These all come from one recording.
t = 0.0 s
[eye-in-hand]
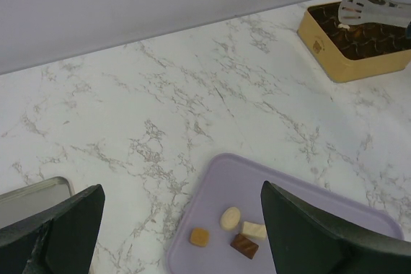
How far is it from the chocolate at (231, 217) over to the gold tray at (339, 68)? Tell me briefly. Around 37.6 cm, point to point.
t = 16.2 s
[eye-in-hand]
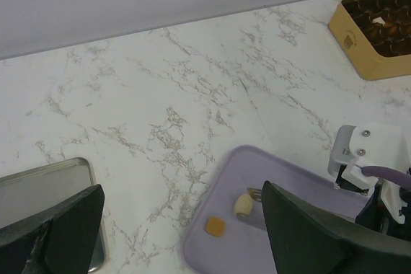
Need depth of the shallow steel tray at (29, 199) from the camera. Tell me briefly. Looks like 43.9 cm.
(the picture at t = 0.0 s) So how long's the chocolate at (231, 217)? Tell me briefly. Around 3.8 cm, longest side.
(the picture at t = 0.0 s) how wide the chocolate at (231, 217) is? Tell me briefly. About 2.6 cm.
